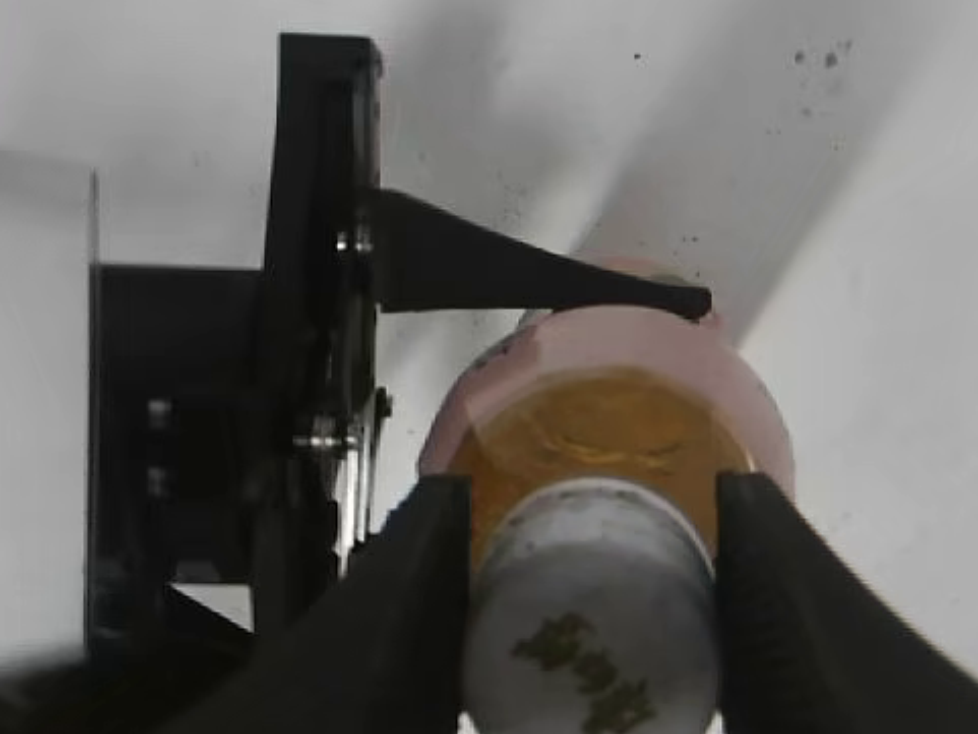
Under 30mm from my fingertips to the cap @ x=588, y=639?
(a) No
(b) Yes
(b) Yes

